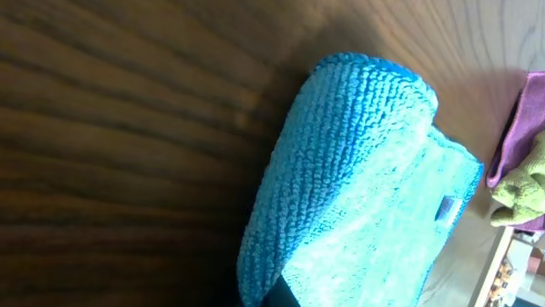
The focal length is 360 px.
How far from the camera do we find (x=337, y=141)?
0.275 ft

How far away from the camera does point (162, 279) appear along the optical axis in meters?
0.081

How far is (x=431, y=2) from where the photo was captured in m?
0.150

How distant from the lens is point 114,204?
0.065 m

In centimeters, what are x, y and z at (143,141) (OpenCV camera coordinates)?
(-2.4, -0.2, 6.6)

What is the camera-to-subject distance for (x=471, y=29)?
0.205 metres

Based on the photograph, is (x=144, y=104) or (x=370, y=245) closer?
(x=144, y=104)

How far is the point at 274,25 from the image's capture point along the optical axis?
0.084 m

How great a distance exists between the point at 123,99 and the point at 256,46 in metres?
0.034

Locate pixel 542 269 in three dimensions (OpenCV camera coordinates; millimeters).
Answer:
(1081, 467, 1524)

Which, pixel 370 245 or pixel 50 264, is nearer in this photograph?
pixel 50 264

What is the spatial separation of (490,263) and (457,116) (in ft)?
2.883

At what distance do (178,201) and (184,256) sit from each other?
0.051ft

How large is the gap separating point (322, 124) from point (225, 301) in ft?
0.144

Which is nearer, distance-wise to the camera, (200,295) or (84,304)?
(84,304)

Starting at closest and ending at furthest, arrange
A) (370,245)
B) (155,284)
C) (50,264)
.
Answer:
(50,264) < (155,284) < (370,245)

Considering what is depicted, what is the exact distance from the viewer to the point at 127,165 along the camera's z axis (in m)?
0.065

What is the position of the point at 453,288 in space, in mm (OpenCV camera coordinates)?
(257, 193, 532)

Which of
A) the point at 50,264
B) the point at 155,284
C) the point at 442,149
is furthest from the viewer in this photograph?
the point at 442,149

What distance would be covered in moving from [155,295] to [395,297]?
0.126 meters

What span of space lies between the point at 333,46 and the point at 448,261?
38.3cm

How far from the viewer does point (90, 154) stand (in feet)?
0.193

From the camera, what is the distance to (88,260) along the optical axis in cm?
6.4
